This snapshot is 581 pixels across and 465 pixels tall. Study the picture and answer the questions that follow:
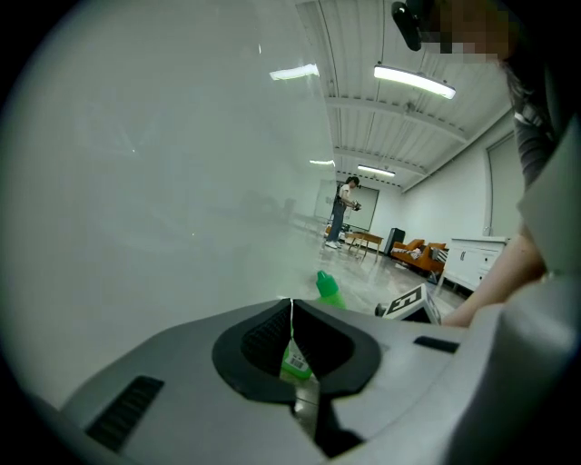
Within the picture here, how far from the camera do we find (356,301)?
2.069 feet

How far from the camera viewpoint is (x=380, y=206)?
516.5cm

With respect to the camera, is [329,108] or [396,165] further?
[396,165]

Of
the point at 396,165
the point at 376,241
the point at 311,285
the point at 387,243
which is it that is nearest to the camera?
the point at 311,285

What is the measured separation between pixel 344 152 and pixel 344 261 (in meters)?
3.782

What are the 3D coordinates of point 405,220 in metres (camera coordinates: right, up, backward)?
(4.639, 0.481, -4.523)

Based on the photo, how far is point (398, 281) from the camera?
4.007 ft

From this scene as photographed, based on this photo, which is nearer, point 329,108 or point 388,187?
point 329,108

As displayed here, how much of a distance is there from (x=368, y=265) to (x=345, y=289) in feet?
4.001

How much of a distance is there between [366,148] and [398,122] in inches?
56.56

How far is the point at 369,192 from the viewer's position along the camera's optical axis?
17.399ft

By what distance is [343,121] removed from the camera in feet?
8.641

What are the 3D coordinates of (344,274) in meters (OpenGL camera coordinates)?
(0.457, -0.354, -1.066)

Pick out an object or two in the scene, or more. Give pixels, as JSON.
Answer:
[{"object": "orange sofa", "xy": [422, 255]}]

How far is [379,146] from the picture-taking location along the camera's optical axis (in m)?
3.044

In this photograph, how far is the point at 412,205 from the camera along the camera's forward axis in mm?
4097

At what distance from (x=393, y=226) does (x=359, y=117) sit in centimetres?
453.4

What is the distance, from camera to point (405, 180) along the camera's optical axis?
13.481ft
